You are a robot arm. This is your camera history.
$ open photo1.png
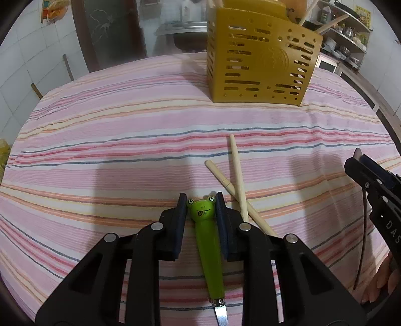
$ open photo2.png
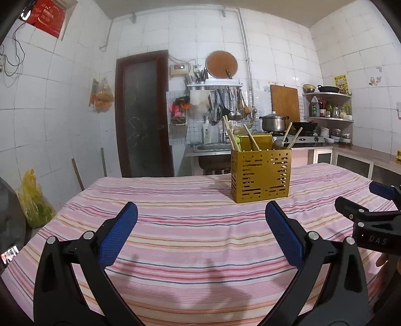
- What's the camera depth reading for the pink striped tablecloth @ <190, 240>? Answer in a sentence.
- The camera is separated from the pink striped tablecloth @ <190, 240> by 240 millimeters.
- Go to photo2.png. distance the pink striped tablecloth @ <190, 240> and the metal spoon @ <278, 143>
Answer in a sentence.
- The segment joining the pink striped tablecloth @ <190, 240> and the metal spoon @ <278, 143> has a length of 340 millimeters.
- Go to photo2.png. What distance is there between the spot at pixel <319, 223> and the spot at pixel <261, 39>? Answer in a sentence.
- The distance of the spot at pixel <319, 223> from the spot at pixel <261, 39> is about 2161 millimeters.
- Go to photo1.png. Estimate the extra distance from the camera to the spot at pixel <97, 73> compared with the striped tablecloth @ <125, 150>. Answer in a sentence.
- Relative to the camera, the spot at pixel <97, 73> is deeper than the striped tablecloth @ <125, 150> by 132 millimeters.
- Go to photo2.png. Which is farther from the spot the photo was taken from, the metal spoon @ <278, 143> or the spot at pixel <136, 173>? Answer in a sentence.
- Given the metal spoon @ <278, 143> and the spot at pixel <136, 173>, the farther one from the lens is the spot at pixel <136, 173>.
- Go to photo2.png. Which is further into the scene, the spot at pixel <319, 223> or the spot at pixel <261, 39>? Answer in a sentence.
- Given the spot at pixel <319, 223> and the spot at pixel <261, 39>, the farther one from the lens is the spot at pixel <261, 39>.
